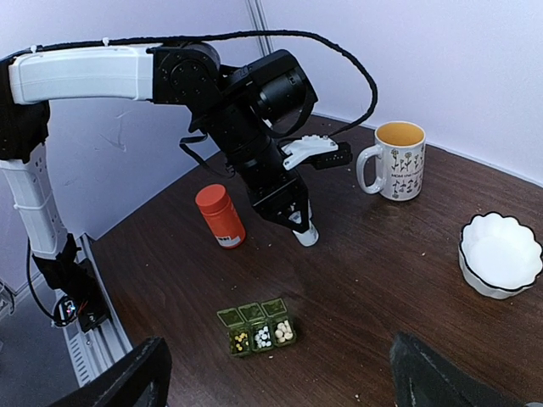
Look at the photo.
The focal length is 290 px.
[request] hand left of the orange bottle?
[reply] no
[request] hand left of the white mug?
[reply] yes
